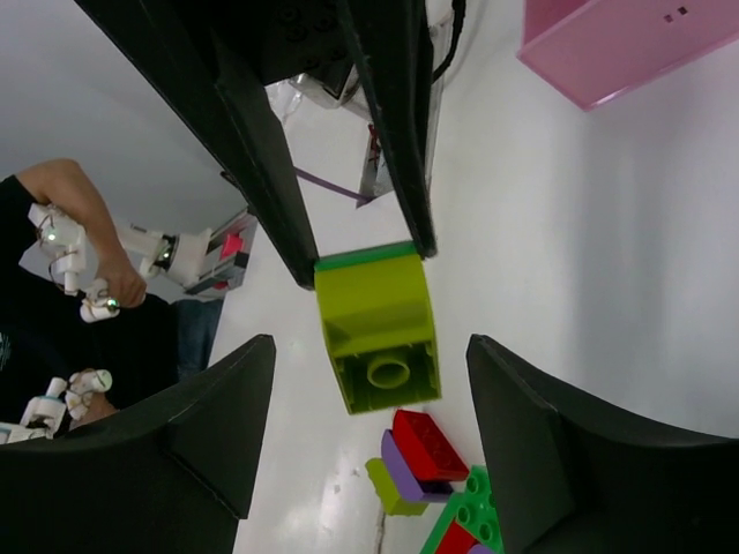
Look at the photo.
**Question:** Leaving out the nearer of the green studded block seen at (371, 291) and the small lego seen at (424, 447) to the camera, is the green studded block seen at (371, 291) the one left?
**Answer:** No

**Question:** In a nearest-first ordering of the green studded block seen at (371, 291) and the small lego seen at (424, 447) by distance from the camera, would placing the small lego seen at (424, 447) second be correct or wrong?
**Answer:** Correct

